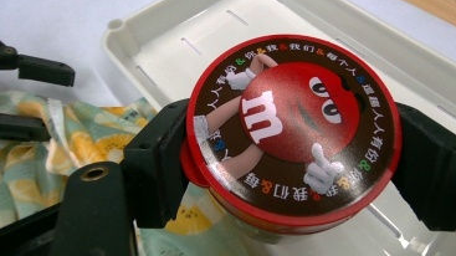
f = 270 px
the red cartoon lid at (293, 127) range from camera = 0.086m
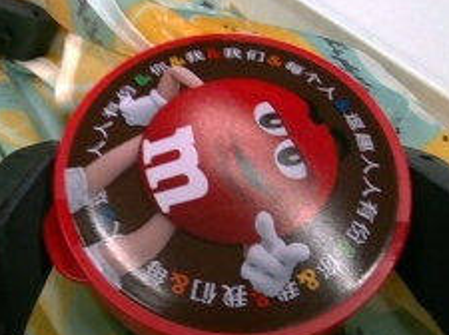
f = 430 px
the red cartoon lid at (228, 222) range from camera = 0.076m
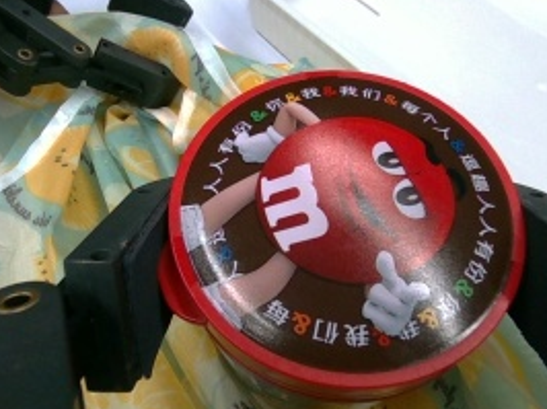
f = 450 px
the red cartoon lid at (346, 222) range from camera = 0.086m
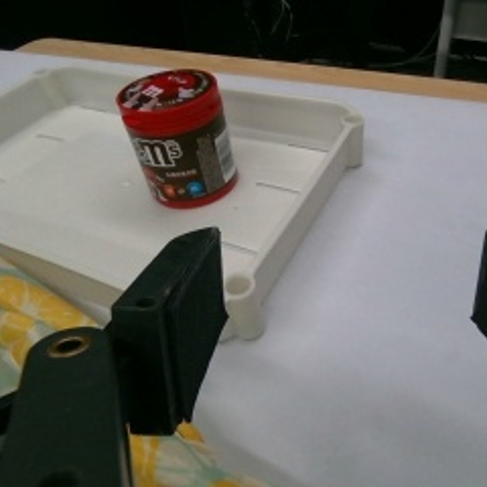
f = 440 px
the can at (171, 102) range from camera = 0.260m
